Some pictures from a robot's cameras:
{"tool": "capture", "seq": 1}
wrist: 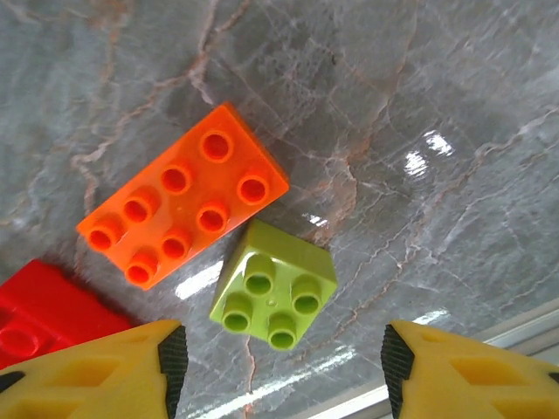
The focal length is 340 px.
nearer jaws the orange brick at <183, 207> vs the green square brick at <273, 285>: green square brick
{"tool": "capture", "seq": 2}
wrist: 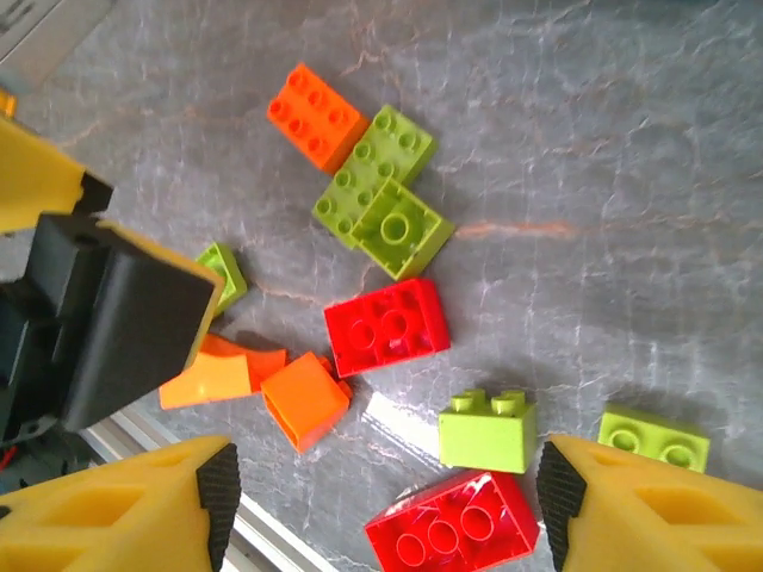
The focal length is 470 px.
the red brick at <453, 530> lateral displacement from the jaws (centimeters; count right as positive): 2.6
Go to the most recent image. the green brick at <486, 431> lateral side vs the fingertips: right
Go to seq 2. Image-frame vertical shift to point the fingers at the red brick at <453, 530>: down
